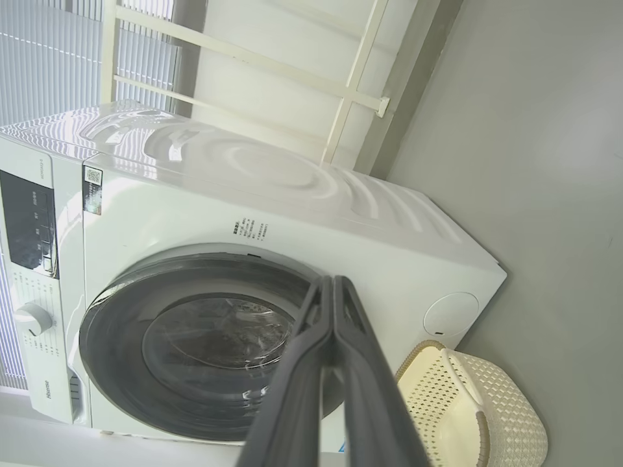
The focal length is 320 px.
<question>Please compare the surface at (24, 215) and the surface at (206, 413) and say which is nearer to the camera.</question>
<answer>The surface at (24, 215).</answer>
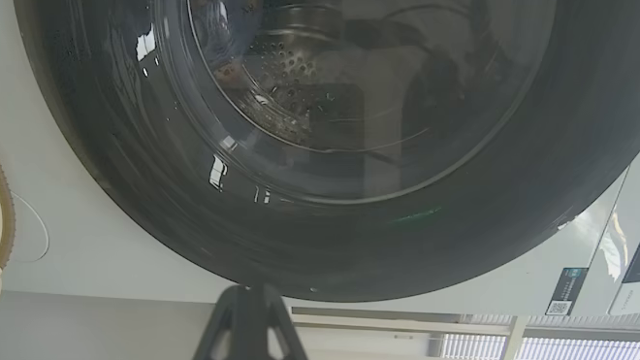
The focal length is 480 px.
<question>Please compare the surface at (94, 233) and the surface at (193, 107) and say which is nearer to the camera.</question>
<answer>The surface at (193, 107).</answer>
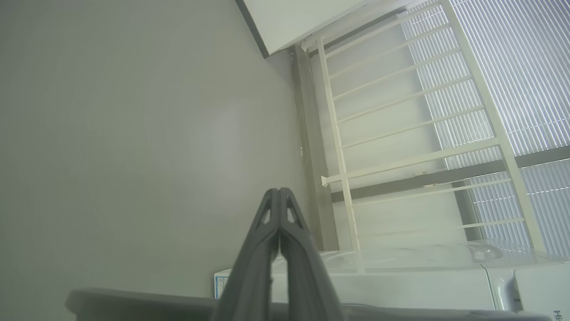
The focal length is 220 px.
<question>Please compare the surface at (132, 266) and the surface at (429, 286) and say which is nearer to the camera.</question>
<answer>The surface at (429, 286).</answer>
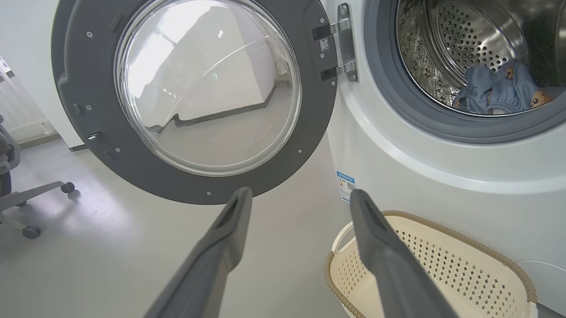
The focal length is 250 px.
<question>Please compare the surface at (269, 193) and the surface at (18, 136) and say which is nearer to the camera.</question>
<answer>The surface at (269, 193).</answer>
